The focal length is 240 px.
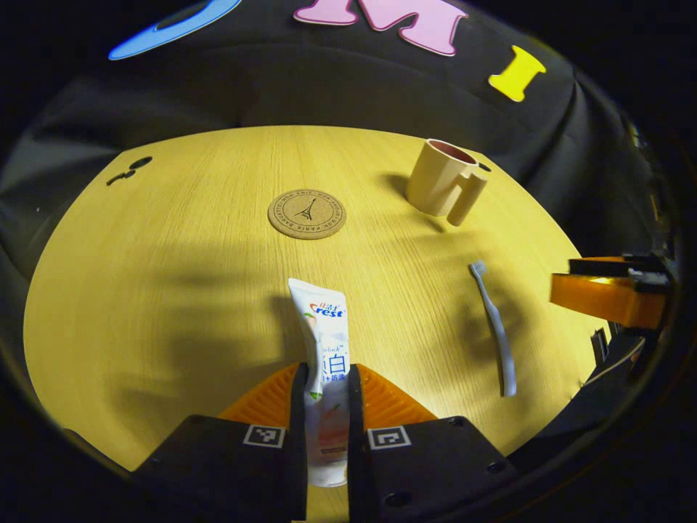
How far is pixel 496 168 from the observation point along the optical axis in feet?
1.842

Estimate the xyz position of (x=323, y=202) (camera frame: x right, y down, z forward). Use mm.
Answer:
(-30, -83, 277)

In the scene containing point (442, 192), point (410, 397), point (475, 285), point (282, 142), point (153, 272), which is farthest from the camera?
point (282, 142)

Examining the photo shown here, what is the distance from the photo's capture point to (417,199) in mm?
309

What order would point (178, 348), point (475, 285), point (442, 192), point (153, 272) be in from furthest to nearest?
1. point (442, 192)
2. point (475, 285)
3. point (153, 272)
4. point (178, 348)

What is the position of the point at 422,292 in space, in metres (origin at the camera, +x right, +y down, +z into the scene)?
(0.074, 0.034, 0.220)

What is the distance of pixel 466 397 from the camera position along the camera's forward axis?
0.504 ft

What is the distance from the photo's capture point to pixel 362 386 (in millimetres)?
106

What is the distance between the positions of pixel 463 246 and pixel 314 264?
20.2 cm

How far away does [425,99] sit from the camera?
1.338 ft

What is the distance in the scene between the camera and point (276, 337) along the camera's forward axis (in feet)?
0.538

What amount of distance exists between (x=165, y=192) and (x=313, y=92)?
37.0 centimetres

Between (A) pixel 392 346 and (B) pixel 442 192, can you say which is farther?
(B) pixel 442 192

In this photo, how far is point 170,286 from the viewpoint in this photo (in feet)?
0.543

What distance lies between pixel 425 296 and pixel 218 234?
0.730ft

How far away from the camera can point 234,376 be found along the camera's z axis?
5.33 inches

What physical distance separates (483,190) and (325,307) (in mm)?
467

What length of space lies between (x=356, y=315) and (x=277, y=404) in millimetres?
116

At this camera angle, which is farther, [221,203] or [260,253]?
[221,203]

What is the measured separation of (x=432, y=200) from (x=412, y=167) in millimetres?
157

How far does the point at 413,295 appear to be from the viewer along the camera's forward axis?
0.708ft

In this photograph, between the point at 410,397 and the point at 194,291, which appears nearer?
the point at 410,397

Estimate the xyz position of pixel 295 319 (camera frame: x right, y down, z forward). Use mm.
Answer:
(-43, 53, 178)
